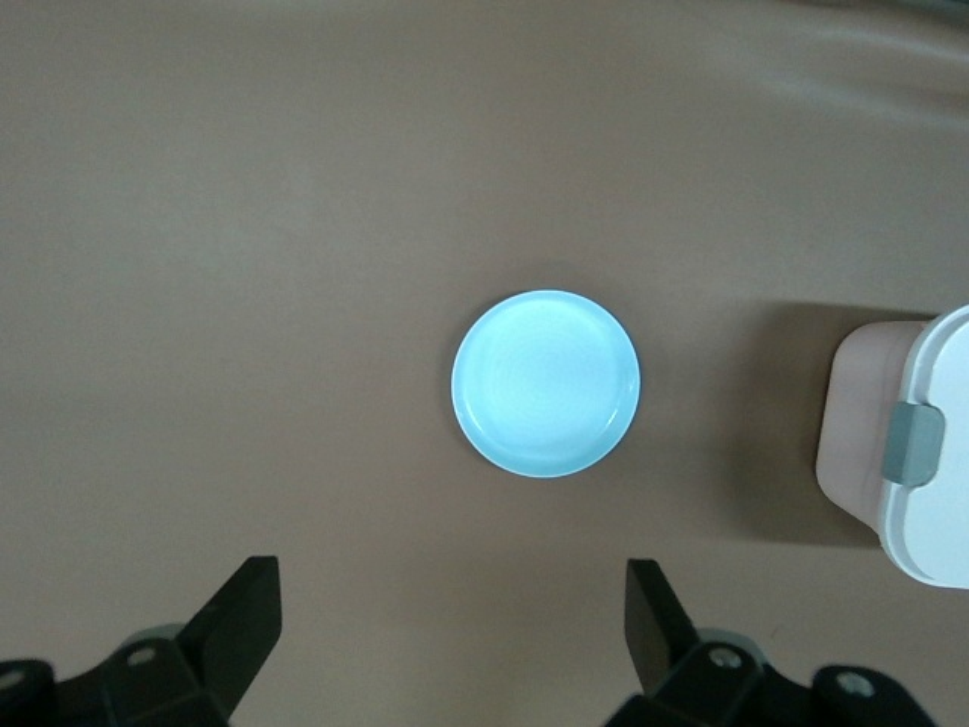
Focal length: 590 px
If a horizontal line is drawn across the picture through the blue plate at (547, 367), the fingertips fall below it.
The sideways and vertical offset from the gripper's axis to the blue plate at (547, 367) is 6.8 cm right and 2.7 cm up.
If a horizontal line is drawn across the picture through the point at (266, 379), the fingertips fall below it.
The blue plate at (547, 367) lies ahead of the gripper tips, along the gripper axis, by 42.9 cm.
